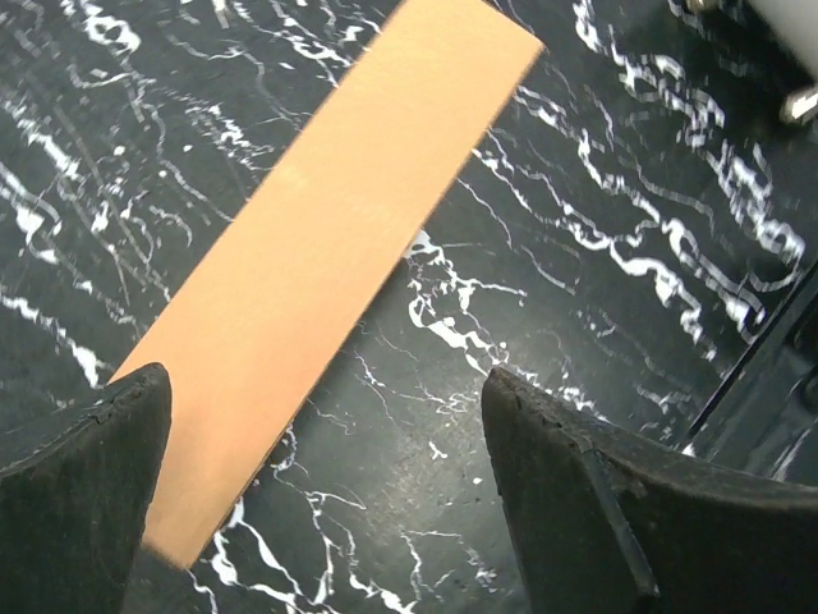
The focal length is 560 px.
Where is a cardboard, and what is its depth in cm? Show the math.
Position in the image: (247, 333)
Edge pixels: (235, 220), (364, 307)
Apparent size = √((364 − 235)² + (307 − 220)²) = 156 px
Actual size ≈ 5.9 cm
Depth = focal length × actual size ÷ apparent size = 560 × 5.9 ÷ 156 = 21.2 cm
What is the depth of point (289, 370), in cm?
19.9
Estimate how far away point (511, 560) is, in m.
0.375
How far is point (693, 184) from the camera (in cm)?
44.9
